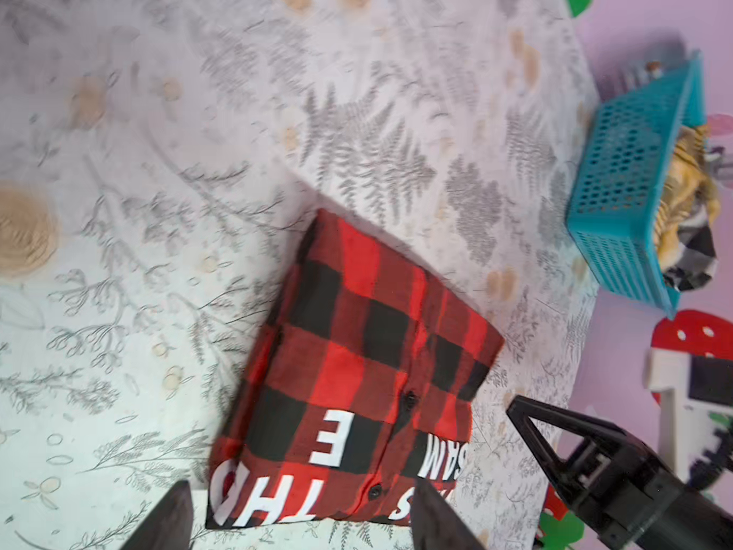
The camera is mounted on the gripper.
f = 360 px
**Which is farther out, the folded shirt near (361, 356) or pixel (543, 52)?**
Of the two, the folded shirt near (361, 356) and pixel (543, 52), the farther is pixel (543, 52).

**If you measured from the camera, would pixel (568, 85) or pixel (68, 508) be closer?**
Comparing how far pixel (568, 85) and pixel (68, 508) are from the camera, the nearer is pixel (68, 508).

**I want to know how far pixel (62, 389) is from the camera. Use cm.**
Relative to the camera, pixel (62, 389) sits at a depth of 15 cm.

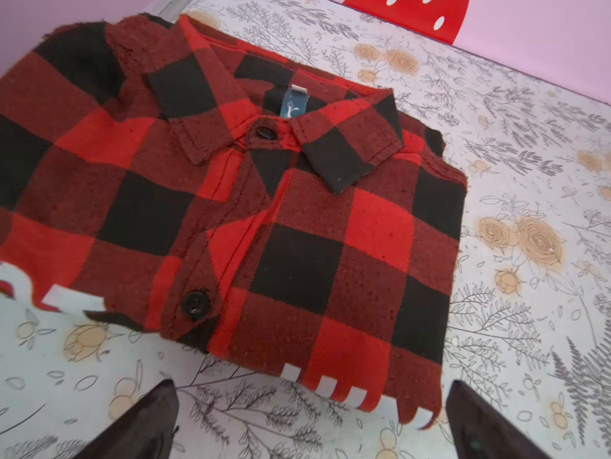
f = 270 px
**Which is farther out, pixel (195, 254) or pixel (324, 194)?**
Of the two, pixel (195, 254) and pixel (324, 194), the farther is pixel (324, 194).

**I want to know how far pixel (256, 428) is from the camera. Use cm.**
Relative to the camera, pixel (256, 428) sits at a depth of 14 cm.

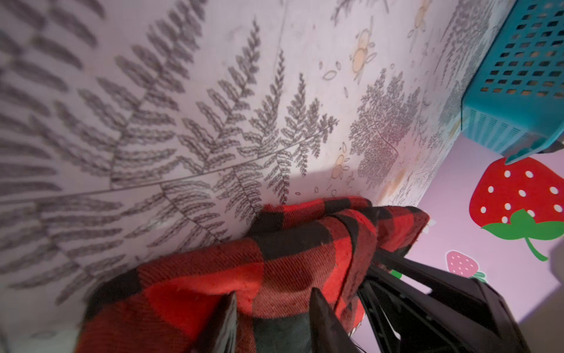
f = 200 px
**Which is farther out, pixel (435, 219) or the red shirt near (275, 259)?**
Of the two, pixel (435, 219) and the red shirt near (275, 259), the farther is pixel (435, 219).

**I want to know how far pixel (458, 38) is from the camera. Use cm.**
Relative to the camera, pixel (458, 38) sits at a depth of 18 cm.

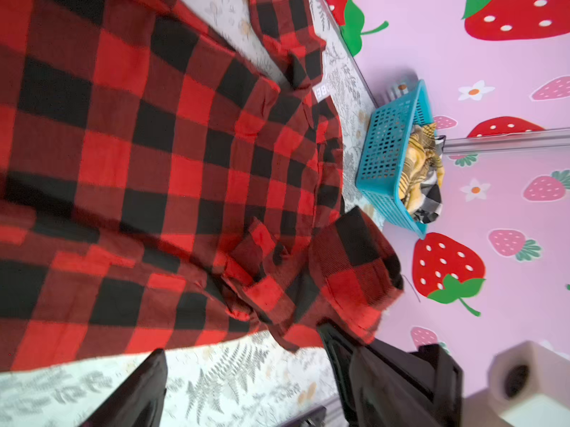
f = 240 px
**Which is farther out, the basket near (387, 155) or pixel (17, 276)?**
Of the two, the basket near (387, 155) and pixel (17, 276), the farther is the basket near (387, 155).

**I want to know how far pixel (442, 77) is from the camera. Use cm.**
Relative to the camera, pixel (442, 77) sits at a depth of 57 cm.

